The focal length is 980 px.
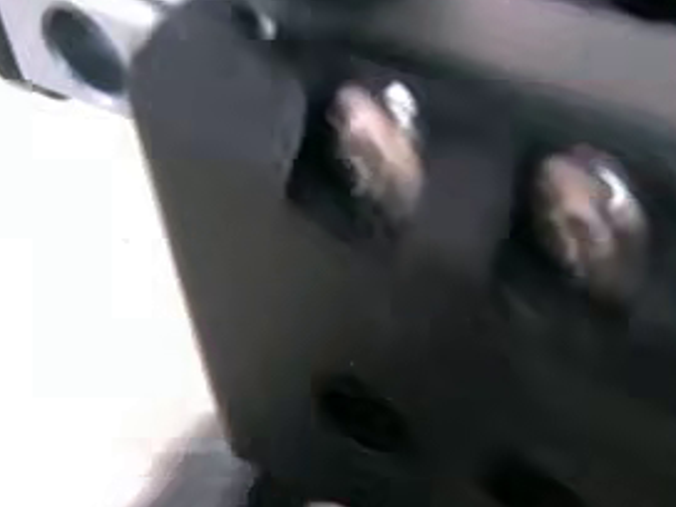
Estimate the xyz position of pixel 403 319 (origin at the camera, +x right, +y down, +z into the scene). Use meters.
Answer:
(0.004, 0.004, 0.058)

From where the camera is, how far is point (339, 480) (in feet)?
0.230

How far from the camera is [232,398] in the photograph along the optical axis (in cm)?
7.0

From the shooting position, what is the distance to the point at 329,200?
0.058m

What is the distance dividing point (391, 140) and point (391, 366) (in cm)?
1.4

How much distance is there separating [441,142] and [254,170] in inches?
0.43

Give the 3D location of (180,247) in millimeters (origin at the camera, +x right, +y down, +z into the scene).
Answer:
(-10, 0, 64)

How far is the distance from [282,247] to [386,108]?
0.011 m

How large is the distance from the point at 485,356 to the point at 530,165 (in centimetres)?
1.1

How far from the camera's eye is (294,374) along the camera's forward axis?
0.065 m

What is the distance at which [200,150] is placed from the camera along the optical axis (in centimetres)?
6.0

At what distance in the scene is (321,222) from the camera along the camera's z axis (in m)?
0.057

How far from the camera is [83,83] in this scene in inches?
3.01

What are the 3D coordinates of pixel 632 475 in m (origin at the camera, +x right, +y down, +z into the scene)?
(0.017, 0.013, 0.056)

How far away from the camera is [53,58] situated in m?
0.077

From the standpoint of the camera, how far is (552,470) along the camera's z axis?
0.058 m
